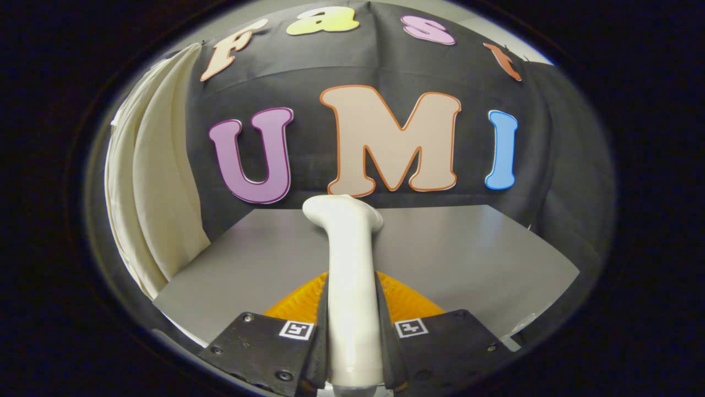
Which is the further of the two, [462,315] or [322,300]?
[322,300]

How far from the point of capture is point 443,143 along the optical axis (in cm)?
42.3

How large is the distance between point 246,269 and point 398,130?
0.45m

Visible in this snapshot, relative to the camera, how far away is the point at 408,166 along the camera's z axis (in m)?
0.45

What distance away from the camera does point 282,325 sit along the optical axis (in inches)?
2.50

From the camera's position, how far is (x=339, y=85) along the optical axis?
35.6cm

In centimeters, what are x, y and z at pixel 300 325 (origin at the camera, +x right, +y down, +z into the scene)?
(-2.7, 6.7, 6.6)

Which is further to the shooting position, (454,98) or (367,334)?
(454,98)

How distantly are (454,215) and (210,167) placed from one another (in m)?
0.73

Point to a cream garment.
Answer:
[160,182]

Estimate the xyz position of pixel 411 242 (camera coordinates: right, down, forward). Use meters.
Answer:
(0.072, 0.055, 0.226)

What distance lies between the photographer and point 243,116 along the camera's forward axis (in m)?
0.37

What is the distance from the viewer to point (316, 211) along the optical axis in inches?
8.78

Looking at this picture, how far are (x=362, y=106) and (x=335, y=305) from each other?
0.45 metres

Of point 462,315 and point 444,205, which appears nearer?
point 462,315

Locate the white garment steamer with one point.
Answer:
[348, 275]

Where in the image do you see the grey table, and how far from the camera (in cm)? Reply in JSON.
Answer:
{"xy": [468, 248], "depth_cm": 20.2}

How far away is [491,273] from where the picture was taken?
0.15 metres

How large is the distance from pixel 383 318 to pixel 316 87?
51.1 centimetres

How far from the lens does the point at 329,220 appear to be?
194mm
